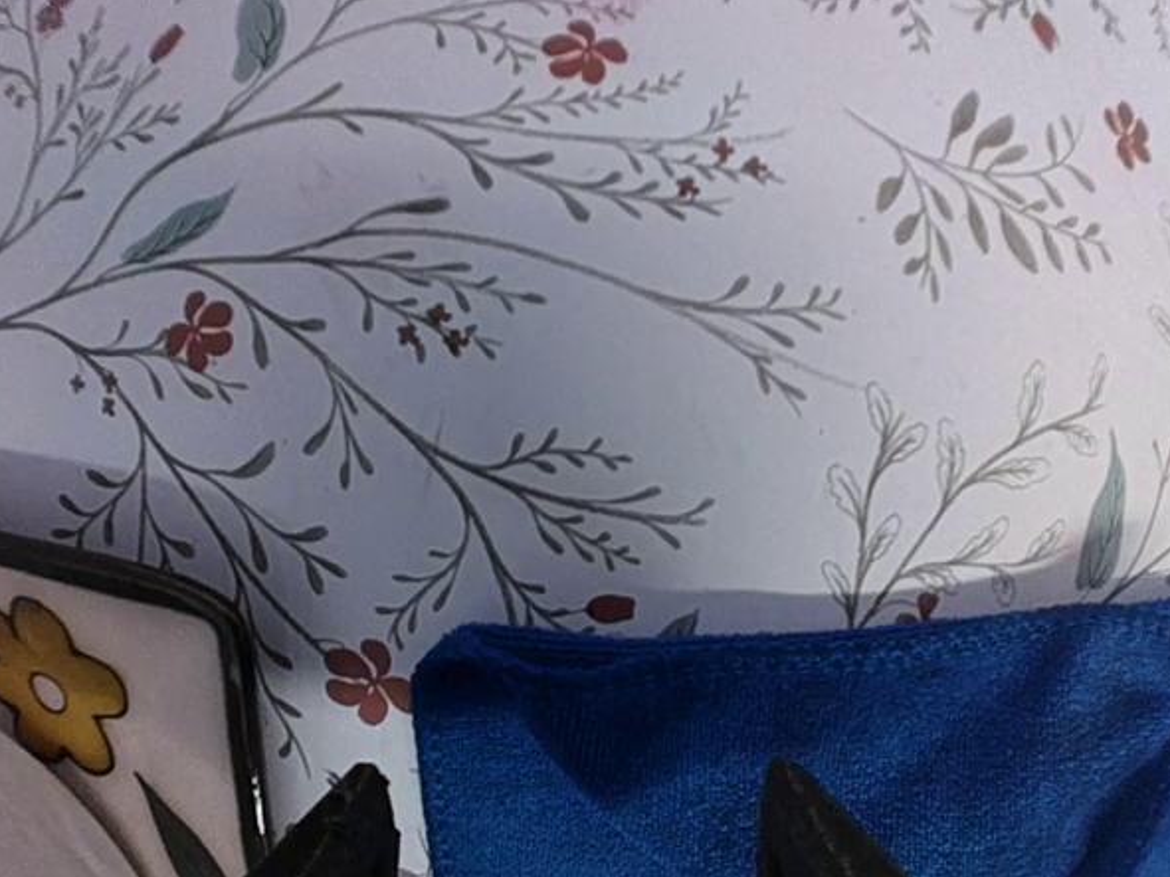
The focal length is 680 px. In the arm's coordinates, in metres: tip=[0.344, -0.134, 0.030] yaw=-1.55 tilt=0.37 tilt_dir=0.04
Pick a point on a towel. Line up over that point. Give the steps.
Towel: pixel (1024, 755)
Where the gripper would land: (578, 740)
Error right in the picture ≈ 0.086 m
Error up in the picture ≈ -0.007 m
Picture right, in the arm's axes = (cos(yaw), sin(yaw)) = (cos(-1.55), sin(-1.55)) = (0.021, -1.000)
Picture up, in the arm's axes = (-sin(yaw), cos(yaw)) = (1.000, 0.021)
Move = error right * picture right + error up * picture up = 0.086 * (0.021, -1.000) + (-0.007) * (1.000, 0.021) = (-0.005, -0.086) m
Target = tip + move = (0.344, -0.134) + (-0.005, -0.086) = (0.339, -0.220) m
Distance to move = sqrt((-0.005)^2 + (-0.086)^2) = 0.086 m
Lined up before moving (within 0.02 m)? 0.086 >= 0.02, so no
